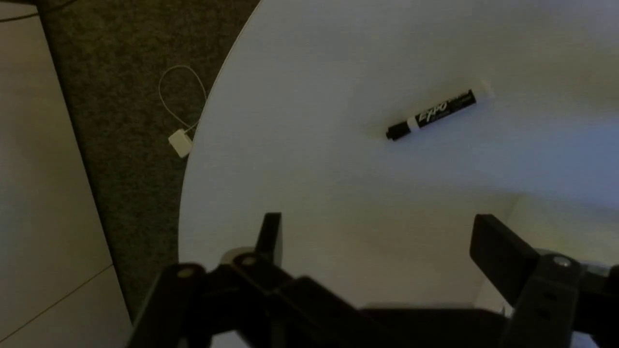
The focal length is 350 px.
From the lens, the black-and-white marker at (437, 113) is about 40 centimeters away.
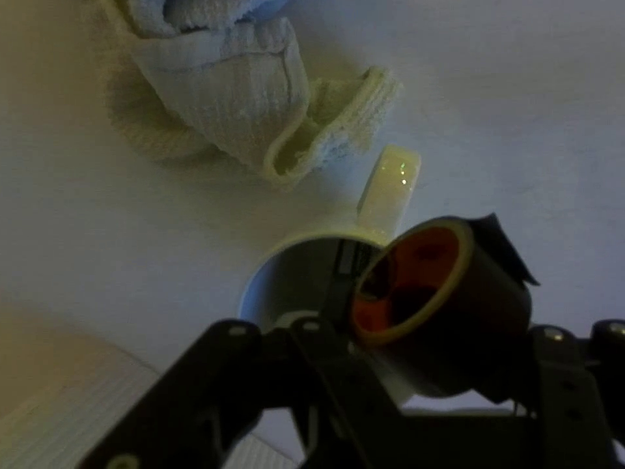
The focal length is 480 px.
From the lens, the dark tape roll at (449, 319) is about 13 centimeters away.
